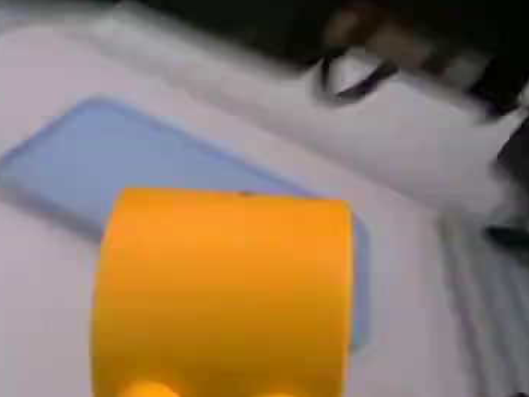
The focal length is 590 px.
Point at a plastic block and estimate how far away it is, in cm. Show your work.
Location: (221, 289)
Edges: (91, 365), (343, 388)
Apparent size = √((343 − 91)² + (388 − 365)²) = 253 px
Real size ≈ 3.2 cm
Distance = focal length × real size ÷ apparent size = 590 × 3.2 ÷ 253 = 7.5 cm
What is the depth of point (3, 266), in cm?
46.2
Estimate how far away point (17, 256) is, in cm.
47.7
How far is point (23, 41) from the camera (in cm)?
83.7
